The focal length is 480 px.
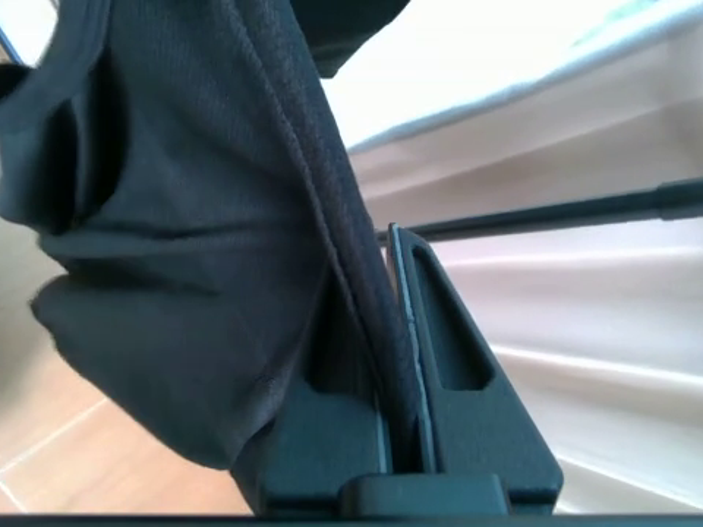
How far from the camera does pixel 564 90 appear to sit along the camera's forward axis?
47.8cm

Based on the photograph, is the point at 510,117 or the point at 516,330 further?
the point at 516,330

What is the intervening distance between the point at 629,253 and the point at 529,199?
12.9cm

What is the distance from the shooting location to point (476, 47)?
523 millimetres

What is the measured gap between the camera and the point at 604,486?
0.736 meters

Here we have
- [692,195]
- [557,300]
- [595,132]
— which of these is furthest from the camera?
[557,300]

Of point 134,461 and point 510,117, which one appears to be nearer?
point 510,117

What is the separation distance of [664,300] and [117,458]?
1157 mm

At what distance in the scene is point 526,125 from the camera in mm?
528

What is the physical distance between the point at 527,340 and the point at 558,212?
1.524 ft

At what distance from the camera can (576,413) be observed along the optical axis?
741 millimetres

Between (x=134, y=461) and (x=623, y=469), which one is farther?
(x=134, y=461)

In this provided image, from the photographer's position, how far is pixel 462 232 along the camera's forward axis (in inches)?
16.05

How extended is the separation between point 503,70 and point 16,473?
121.4cm

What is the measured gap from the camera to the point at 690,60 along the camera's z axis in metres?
0.390

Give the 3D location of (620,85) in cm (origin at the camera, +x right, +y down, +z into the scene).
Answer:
(25.0, -16.6, 44.0)

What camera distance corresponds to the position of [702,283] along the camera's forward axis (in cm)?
49.2

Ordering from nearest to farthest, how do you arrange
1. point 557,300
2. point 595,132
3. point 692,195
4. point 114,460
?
point 692,195 → point 595,132 → point 557,300 → point 114,460

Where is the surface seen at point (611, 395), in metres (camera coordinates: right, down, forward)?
(0.370, 0.188, 0.671)

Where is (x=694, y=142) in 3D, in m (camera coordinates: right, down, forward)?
(0.306, -0.108, 0.421)

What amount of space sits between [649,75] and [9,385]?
4.036 ft

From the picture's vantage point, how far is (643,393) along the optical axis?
0.620 meters

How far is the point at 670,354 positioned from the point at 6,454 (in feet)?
4.064
